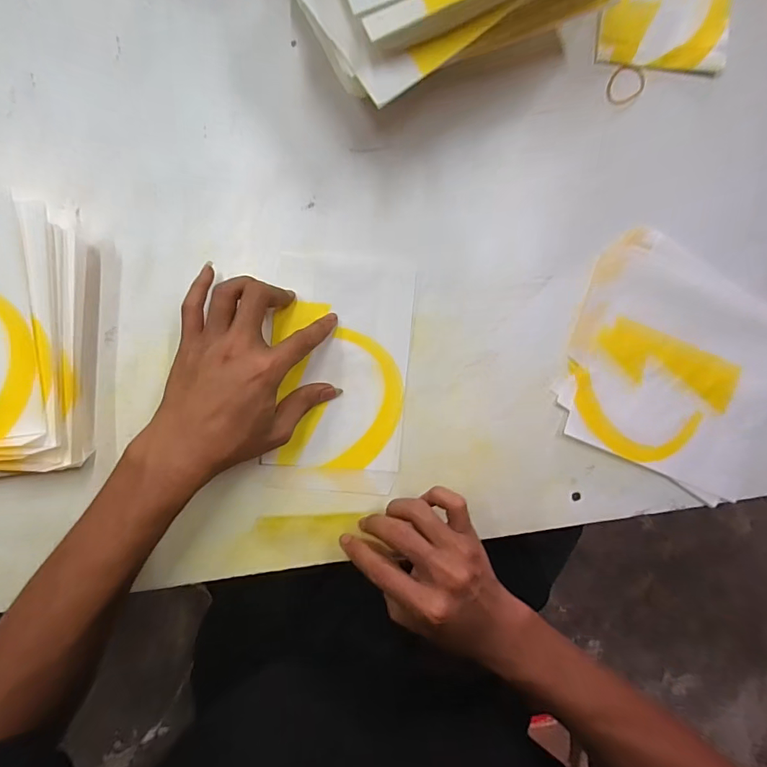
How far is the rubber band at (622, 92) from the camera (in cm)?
38.5
